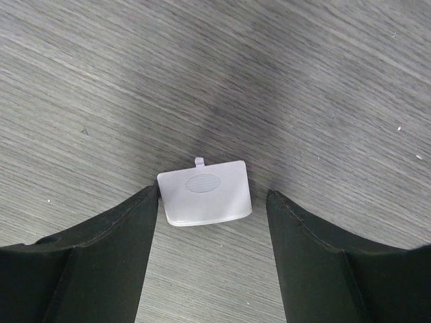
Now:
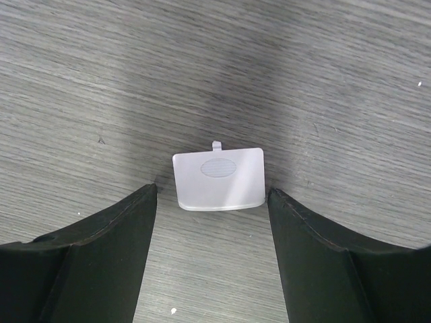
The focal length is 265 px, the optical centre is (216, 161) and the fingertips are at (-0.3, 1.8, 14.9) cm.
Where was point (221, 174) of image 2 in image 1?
[205, 189]
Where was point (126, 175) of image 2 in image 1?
[106, 170]
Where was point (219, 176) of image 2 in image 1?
[203, 191]
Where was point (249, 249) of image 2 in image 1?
[218, 258]
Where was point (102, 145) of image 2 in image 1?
[85, 135]
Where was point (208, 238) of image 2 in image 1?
[179, 243]
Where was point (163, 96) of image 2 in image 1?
[157, 98]
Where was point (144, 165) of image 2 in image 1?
[126, 163]
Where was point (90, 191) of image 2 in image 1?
[65, 180]
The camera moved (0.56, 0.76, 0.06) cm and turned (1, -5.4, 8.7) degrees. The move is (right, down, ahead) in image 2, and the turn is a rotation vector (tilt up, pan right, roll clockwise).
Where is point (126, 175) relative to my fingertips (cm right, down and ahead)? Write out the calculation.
In image 1: (106, 170)
Lens distortion: small
Corrected for the turn = (106, 170) rotated by (-1, 5.4, -8.7) degrees = (137, 188)
Shift in y = 188 − 175 = 13 px
Pixels from centre = 188 − 161 = 27 px
Depth = (focal length × move down − pixels from centre × move ahead) ÷ shift = (265 × 0.76 − 27 × 0.06) ÷ 13 = (201.4 − 1.62) ÷ 13 = 199.78 ÷ 13 = 15.4 cm
Right of the camera = (x − centre x) × depth ÷ focal length = (126 − 216) × 15.4 ÷ 265 = -5.2 cm
Down from the camera = (y − centre y) × depth ÷ focal length = (175 − 161) × 15.4 ÷ 265 = 0.8 cm
Offset = (right, down, depth) − fingertips = (-5.2, 0.8, 15.4) − (-0.3, 1.8, 14.9) = (-4.9, -1.0, 0.5) cm
Would the fingertips close on that exact spot? maybe
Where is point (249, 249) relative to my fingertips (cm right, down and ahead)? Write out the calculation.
In image 1: (218, 258)
Lens distortion: small
Corrected for the turn = (218, 258) rotated by (-1, 5.4, -8.7) degrees = (258, 261)
Shift in y = 261 − 249 = 12 px
Pixels from centre = 261 − 161 = 100 px
Depth = (focal length × move down − pixels from centre × move ahead) ÷ shift = (265 × 0.76 − 100 × 0.06) ÷ 12 = (201.4 − 6) ÷ 12 = 195.4 ÷ 12 = 16.3 cm
Right of the camera = (x − centre x) × depth ÷ focal length = (249 − 216) × 16.3 ÷ 265 = 2.0 cm
Down from the camera = (y − centre y) × depth ÷ focal length = (249 − 161) × 16.3 ÷ 265 = 5.4 cm
Offset = (right, down, depth) − fingertips = (2.0, 5.4, 16.3) − (-0.3, 1.8, 14.9) = (2.3, 3.6, 1.4) cm
Would the fingertips close on that exact spot? no
